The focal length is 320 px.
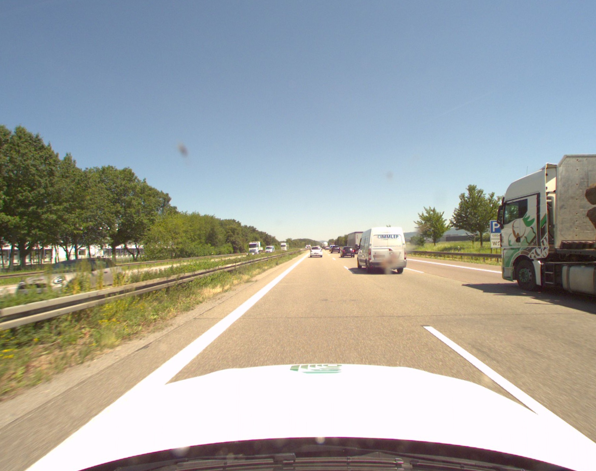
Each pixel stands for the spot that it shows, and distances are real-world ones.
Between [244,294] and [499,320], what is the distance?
7064 millimetres

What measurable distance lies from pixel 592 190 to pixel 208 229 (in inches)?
3087

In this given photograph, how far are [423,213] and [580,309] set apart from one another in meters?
49.7

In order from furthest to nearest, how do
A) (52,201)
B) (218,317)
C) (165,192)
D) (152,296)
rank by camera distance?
1. (165,192)
2. (52,201)
3. (152,296)
4. (218,317)

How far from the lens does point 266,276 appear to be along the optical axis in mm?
15844

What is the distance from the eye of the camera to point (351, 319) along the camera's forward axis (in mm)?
6229

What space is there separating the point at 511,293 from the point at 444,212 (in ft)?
145

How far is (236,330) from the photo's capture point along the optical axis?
5.69 metres

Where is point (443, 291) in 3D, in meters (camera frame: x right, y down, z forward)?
(4.58, 1.76, 9.79)

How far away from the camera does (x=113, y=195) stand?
193 feet

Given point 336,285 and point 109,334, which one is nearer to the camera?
point 109,334

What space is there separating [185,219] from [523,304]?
73.1 m

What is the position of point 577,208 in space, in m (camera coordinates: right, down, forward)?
(7.51, -0.71, 8.27)

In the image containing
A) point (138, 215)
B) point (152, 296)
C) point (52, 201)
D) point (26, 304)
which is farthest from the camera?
point (138, 215)

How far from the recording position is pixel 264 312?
7.30m

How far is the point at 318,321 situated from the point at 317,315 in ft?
2.09

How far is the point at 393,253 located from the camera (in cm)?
1550

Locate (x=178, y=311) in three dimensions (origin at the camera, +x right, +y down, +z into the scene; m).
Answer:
(-2.90, 1.84, 7.84)

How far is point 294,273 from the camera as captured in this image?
1715 centimetres

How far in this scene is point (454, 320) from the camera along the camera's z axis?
19.5 feet

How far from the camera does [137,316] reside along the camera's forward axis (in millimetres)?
6931

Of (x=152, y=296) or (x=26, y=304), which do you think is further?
(x=152, y=296)

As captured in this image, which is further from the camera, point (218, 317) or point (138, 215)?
point (138, 215)
